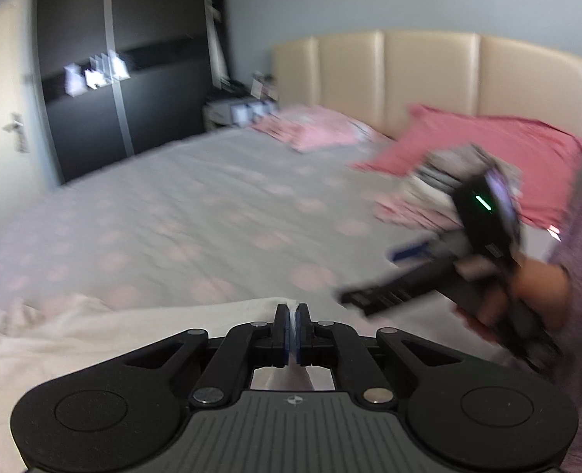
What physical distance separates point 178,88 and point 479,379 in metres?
2.703

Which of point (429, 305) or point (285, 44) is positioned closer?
point (429, 305)

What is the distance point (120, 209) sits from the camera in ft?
2.786

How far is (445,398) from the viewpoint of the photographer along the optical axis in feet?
0.175

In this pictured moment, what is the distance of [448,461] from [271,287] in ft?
1.520

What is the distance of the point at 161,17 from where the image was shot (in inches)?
69.76

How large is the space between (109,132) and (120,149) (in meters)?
0.184

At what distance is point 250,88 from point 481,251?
8.070 ft

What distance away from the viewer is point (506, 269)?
185 millimetres

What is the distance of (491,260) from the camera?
182 millimetres

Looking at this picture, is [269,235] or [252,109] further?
[252,109]

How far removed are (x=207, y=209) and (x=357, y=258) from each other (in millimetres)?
446

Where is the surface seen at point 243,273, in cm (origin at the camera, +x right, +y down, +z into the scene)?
(-8.9, 6.9, 53.0)

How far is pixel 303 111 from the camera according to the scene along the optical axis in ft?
4.929

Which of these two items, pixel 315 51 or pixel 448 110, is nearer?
pixel 448 110

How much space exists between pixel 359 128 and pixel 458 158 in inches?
28.64

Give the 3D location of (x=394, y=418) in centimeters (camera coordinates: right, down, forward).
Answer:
(2.2, 3.9, 5.1)

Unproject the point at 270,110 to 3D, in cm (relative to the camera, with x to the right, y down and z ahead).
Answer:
(-15.1, -91.0, 195.7)

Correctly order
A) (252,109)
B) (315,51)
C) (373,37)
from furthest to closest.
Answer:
(252,109)
(315,51)
(373,37)

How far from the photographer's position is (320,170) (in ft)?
3.187

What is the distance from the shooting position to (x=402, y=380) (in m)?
0.072

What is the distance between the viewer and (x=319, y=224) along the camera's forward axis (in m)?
0.660

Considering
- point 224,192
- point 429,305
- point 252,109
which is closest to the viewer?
point 429,305
